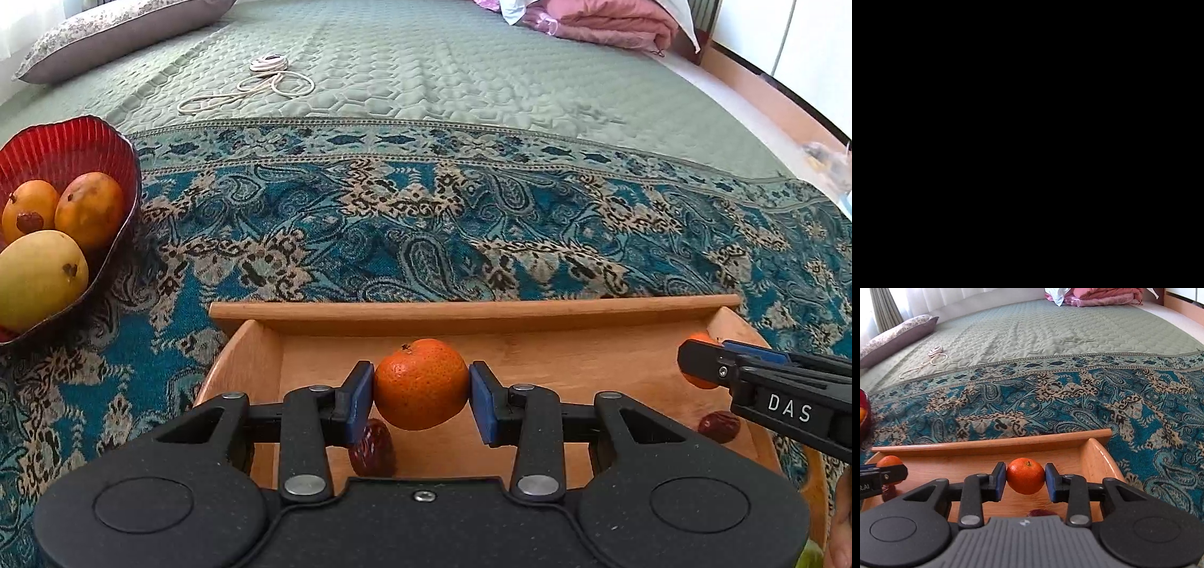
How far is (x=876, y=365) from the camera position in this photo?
83.8 centimetres

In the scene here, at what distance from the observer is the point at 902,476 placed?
0.168 meters

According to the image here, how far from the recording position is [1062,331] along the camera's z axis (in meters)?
0.553

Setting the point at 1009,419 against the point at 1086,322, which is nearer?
the point at 1009,419

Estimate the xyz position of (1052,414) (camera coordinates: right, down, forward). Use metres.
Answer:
(0.030, -0.020, 0.277)

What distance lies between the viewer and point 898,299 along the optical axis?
0.978 metres

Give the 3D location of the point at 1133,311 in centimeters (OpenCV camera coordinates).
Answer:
(55.2, -61.5, 74.5)

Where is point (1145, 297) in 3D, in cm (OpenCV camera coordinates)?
(83.4, -93.3, 91.2)

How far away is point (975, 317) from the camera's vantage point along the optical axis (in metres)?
1.027

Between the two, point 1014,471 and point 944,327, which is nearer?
point 1014,471

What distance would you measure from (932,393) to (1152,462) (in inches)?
17.10

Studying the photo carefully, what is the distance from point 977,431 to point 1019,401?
0.289 feet

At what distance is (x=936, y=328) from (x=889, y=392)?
2.976ft

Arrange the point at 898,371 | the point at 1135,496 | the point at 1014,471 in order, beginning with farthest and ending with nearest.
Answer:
the point at 898,371 → the point at 1014,471 → the point at 1135,496

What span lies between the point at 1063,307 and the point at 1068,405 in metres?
0.890

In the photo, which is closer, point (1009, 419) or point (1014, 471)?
point (1014, 471)

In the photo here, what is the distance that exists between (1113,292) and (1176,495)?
1.121 metres

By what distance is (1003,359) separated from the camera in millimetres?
447

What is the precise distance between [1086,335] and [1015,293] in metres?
1.000

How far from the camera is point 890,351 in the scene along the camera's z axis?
0.866 meters

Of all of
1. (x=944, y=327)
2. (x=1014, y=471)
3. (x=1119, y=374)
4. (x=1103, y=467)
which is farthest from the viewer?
(x=944, y=327)

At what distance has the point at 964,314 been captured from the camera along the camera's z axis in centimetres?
122.4

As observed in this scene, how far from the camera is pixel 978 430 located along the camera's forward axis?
26.8cm
